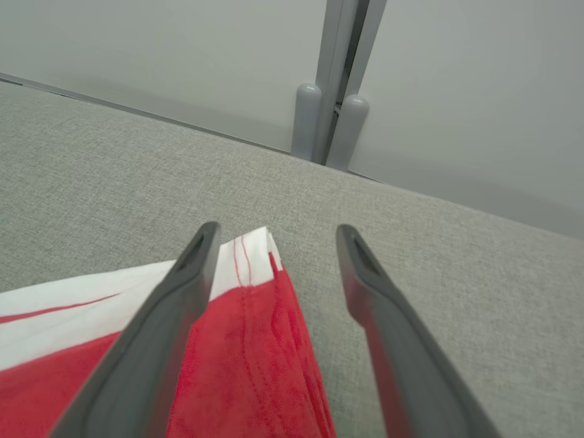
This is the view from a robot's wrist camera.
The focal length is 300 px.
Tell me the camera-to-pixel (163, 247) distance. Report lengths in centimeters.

17.2 centimetres

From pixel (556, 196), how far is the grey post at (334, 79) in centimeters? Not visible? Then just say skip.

38.4 centimetres

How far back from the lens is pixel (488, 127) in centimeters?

40.1 centimetres

